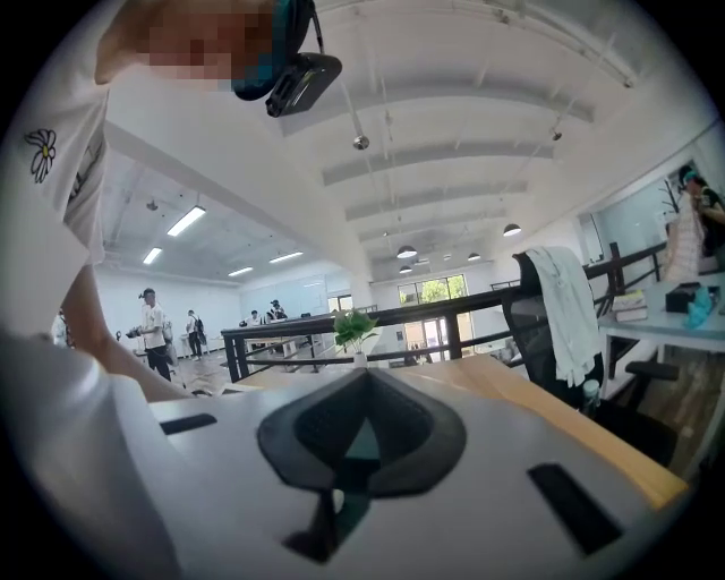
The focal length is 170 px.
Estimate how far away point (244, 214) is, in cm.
148.3
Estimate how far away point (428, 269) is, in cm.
614.2
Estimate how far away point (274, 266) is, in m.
5.459
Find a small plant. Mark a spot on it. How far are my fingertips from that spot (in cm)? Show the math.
Where the fingertips would meet: pixel (356, 365), depth ≈ 10.7 cm
Small plant: pixel (354, 325), depth ≈ 56.7 cm
Forward = object depth - fingertip depth = 56.7 - 10.7 = 46.0 cm
Right of the fingertips ≈ -3.7 cm
Down from the fingertips ≈ 8.5 cm
Total distance = √(forward² + right² + down²) = √(46.0² + (-3.7)² + 8.5²) = 46.9 cm
